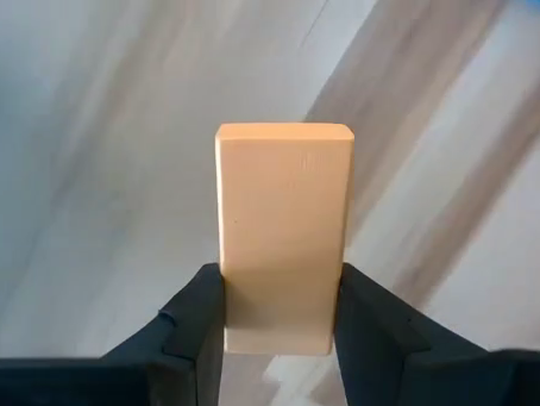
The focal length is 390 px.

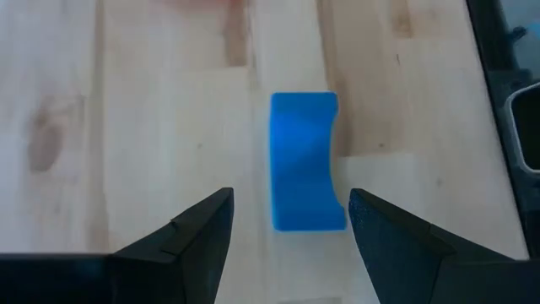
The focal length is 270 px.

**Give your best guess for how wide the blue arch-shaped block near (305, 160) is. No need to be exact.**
29 millimeters or so.

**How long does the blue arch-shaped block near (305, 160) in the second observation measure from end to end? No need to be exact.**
It measures roughly 64 millimeters.

